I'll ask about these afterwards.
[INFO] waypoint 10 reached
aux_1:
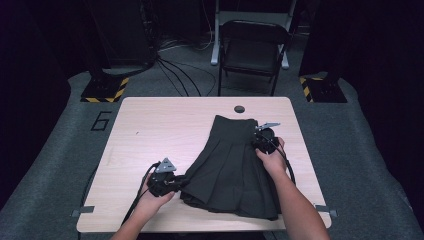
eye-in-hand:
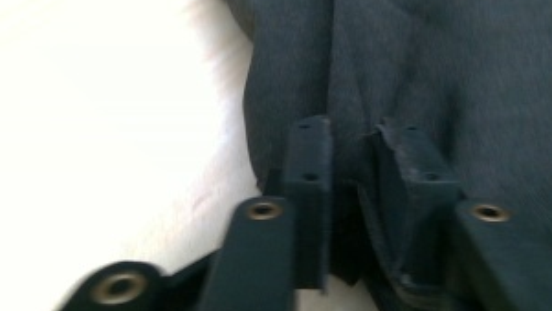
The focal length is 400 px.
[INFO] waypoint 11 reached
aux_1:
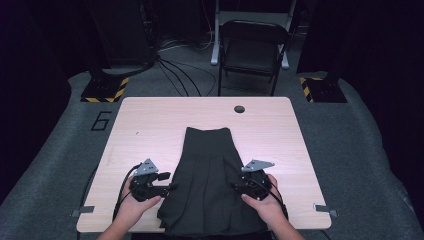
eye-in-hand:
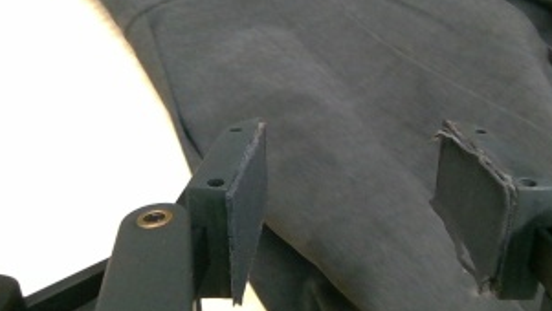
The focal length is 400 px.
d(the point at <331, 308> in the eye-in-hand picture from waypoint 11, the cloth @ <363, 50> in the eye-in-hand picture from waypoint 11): 14 cm.
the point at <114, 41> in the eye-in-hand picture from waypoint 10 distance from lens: 18 cm.
